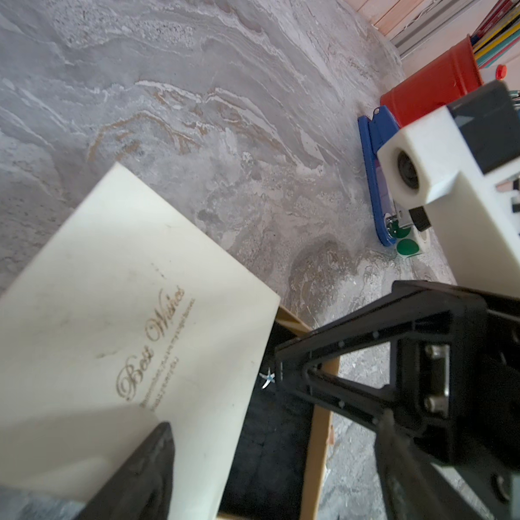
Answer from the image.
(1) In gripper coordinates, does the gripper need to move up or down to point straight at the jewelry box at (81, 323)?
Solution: up
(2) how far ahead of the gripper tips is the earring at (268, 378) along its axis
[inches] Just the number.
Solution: 1.8
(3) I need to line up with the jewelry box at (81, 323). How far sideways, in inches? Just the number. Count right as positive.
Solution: -2.3
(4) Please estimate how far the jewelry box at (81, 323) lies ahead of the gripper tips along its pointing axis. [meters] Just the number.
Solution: 0.010
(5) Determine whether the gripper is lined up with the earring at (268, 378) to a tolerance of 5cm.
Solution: yes
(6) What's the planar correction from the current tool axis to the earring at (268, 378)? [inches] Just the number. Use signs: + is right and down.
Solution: [-0.1, 1.0]
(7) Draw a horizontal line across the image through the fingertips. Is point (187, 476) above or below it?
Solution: below
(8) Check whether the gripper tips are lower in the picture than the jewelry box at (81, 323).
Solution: yes
